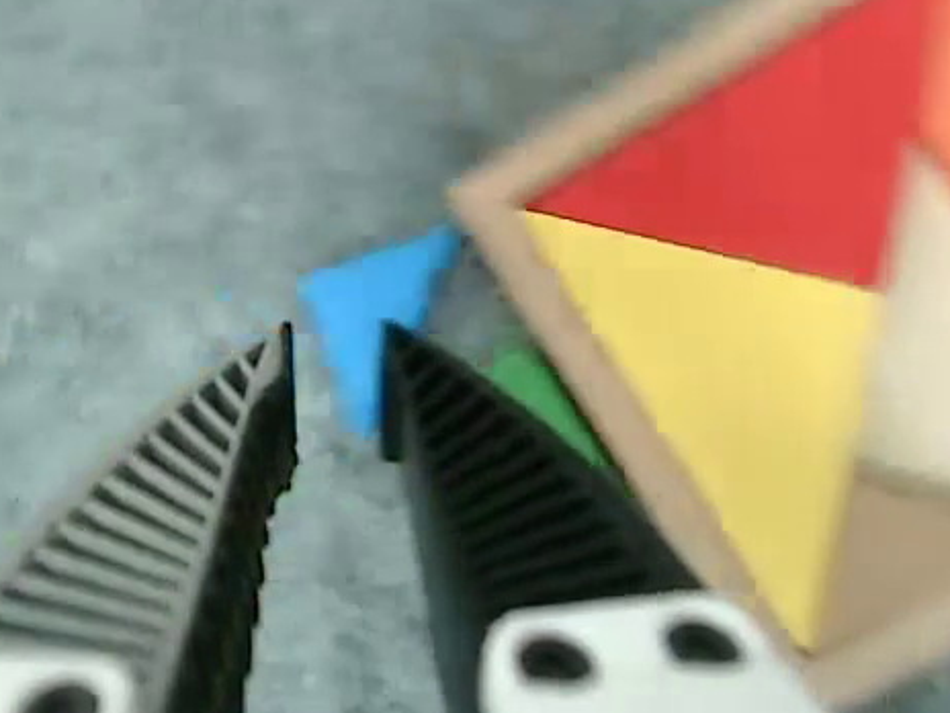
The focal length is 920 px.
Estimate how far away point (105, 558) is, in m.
0.086
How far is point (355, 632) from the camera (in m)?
0.193
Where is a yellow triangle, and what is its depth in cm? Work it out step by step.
Location: (744, 357)
Opposite edges: (664, 434), (875, 297)
Apparent span = √((875 - 664)² + (434 - 297)²) = 252 px
Real span ≈ 4.8 cm
Distance from the camera = focal length × real span / apparent span = 920 × 4.8 / 252 = 17.5 cm
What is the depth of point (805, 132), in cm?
18.0
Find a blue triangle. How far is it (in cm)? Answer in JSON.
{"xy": [387, 285], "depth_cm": 18.7}
